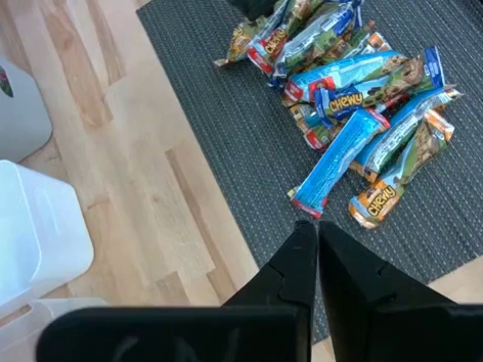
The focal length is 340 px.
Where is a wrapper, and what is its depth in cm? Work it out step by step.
Location: (370, 206)
Opposite edges: (357, 221), (444, 121)
Span in pixels = √((444 - 357)² + (221 - 121)²) = 133 px
Physical span ≈ 13.3 cm
Distance from the camera = focal length × physical span / span in pixels = 340 × 13.3 / 133 = 34.0 cm
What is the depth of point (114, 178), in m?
0.420
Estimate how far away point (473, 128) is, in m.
0.342
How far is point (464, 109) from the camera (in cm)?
34.8
